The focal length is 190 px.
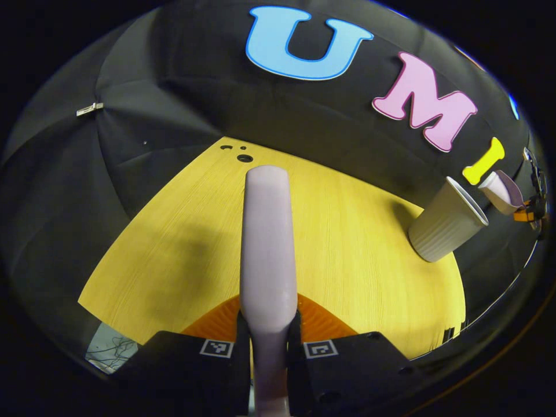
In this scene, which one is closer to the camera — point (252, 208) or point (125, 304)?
point (252, 208)

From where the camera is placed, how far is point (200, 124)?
0.613 meters

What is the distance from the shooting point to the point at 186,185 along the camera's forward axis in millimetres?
438

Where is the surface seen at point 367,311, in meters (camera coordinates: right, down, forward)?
(0.190, 0.239, 0.296)

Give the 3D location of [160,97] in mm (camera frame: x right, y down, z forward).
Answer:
(-384, -429, 415)

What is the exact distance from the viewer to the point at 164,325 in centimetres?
19.0

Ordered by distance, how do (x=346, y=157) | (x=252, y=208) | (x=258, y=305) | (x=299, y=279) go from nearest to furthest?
(x=258, y=305) → (x=252, y=208) → (x=299, y=279) → (x=346, y=157)

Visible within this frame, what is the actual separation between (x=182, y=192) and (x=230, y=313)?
0.397 metres

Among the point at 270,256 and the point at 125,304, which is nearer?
the point at 270,256

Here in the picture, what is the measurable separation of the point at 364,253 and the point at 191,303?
0.399 metres

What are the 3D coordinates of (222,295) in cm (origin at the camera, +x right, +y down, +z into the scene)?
(-8.9, 16.2, 26.4)

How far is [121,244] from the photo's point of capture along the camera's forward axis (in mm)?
261

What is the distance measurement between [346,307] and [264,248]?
0.302 metres

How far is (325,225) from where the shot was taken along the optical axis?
45.9cm

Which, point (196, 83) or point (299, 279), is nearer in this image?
point (299, 279)

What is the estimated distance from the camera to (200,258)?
30.4cm

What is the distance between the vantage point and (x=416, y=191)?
2.192 ft

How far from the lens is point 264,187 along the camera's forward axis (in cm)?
13.4

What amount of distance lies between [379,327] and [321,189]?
47.9 centimetres

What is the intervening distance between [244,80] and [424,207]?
3.268 feet

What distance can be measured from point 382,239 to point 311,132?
463 millimetres

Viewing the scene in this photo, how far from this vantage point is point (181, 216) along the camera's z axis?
1.180 ft

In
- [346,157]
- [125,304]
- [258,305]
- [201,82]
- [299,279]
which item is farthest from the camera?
[346,157]
